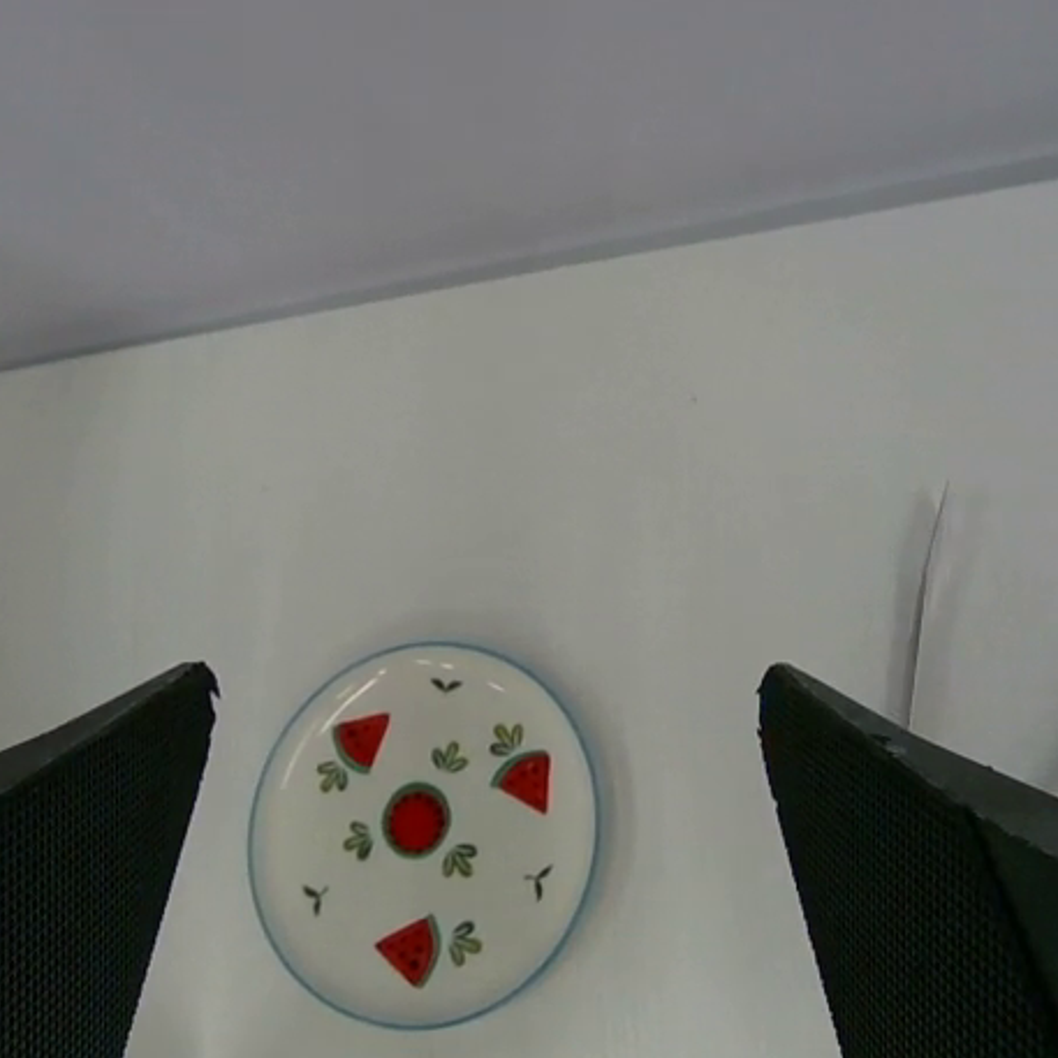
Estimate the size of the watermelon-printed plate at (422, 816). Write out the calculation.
Real size ≈ 20.3 cm
Edge pixels: (404, 1025), (442, 645)
Size in the image = √((442 − 404)² + (1025 − 645)²) = 382 px
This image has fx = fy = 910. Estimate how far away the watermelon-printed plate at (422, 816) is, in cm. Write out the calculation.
Distance = focal length × real size ÷ size in the image = 910 × 20.3 ÷ 382 = 48.4 cm
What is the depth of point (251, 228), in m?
0.65
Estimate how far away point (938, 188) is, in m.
0.59
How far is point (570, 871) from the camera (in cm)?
47.1
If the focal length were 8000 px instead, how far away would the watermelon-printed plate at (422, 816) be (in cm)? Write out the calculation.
Distance = focal length × real size ÷ size in the image = 8000 × 20.3 ÷ 382 = 425.1 cm
